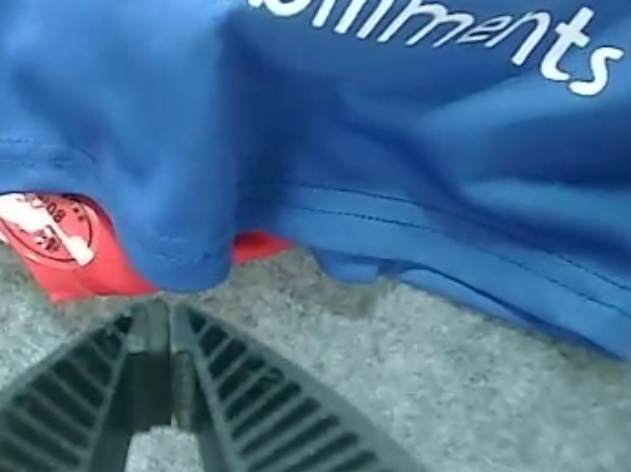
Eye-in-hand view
Say which is more distant from the camera: the red shirt at (59, 237) or the surface at (214, 361). The red shirt at (59, 237)
Depth of the surface at (254, 279) from the viewer in mm? Roughly 251 mm
Say the depth of the surface at (438, 183). Report lengths in mm. Roughly 223 mm
closest to cam between the surface at (241, 59) and the surface at (418, 137)? The surface at (241, 59)
